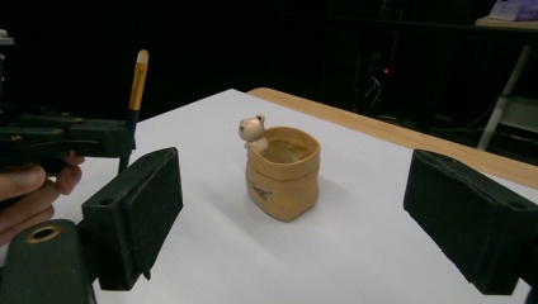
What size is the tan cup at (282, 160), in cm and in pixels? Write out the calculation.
Physical size ≈ 10.2 cm
Opposite edges: (279, 219), (284, 127)
Size in the image = √((284 − 279)² + (219 − 127)²) = 92 px
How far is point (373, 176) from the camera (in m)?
0.354
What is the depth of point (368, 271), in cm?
24.1
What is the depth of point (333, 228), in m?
0.285
